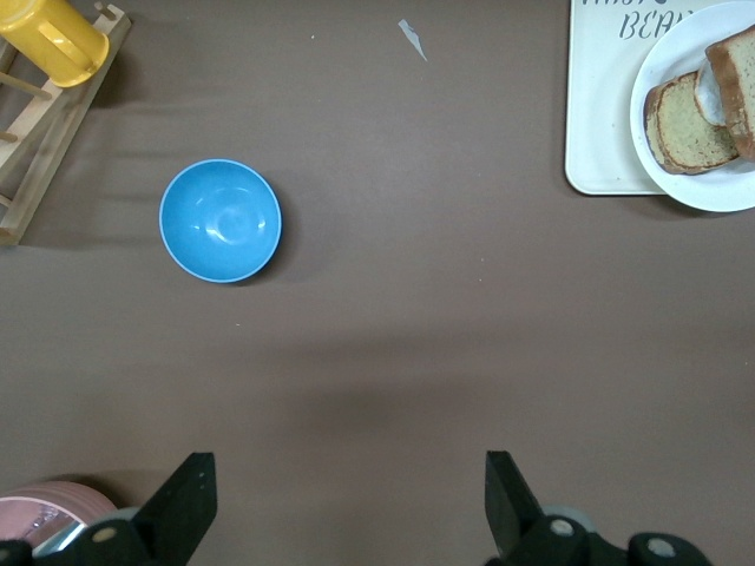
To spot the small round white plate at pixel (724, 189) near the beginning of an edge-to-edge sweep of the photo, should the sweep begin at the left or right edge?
right
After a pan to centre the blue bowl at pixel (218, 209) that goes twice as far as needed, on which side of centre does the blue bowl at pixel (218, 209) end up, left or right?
right
